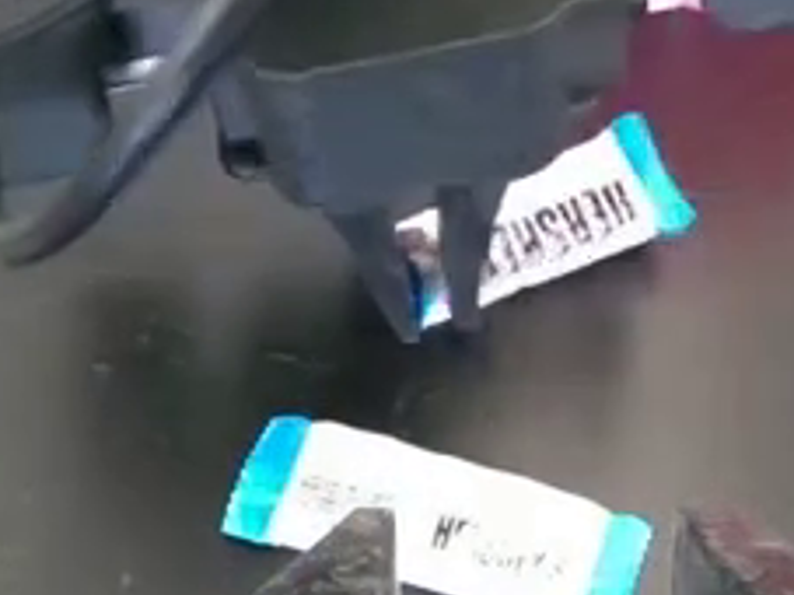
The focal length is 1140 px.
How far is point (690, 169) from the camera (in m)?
0.32
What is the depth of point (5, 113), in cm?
20.4
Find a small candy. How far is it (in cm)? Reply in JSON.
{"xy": [519, 547], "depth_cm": 25.8}
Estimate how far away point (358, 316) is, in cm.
29.1
